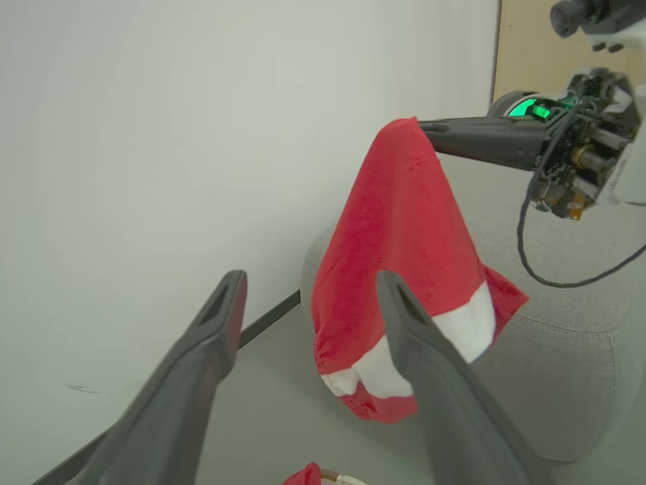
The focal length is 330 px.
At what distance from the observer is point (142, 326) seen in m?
0.69

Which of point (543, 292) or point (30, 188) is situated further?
point (30, 188)

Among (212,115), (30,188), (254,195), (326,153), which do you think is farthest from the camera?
(326,153)

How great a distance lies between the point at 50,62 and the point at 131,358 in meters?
0.57

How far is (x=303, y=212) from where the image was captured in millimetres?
959

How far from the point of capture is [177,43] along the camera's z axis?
0.63m

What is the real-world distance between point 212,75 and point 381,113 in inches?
23.71

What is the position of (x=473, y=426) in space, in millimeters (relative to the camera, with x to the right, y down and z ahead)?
(29, 35, 60)

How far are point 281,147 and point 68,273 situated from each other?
0.54m

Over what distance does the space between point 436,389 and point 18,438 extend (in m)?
0.84

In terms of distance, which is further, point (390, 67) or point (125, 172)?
point (390, 67)

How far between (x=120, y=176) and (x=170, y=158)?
10.3 cm

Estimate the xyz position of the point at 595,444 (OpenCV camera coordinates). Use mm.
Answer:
(356, 263, 399)

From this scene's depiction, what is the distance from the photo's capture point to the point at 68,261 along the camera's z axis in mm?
579

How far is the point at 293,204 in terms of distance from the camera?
0.92 m

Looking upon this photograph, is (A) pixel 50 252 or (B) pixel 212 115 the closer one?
(A) pixel 50 252

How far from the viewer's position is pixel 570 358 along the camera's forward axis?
0.41 m

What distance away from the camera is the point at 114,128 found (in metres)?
0.59

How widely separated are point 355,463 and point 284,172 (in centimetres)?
69.6

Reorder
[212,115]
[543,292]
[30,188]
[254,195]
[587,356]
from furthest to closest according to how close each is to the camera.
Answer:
[254,195] > [212,115] > [30,188] > [543,292] > [587,356]

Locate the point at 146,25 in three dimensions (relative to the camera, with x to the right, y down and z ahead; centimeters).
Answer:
(-31.8, -39.2, 58.4)

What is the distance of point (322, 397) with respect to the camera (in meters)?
0.78

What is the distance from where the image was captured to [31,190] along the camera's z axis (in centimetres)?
52.3
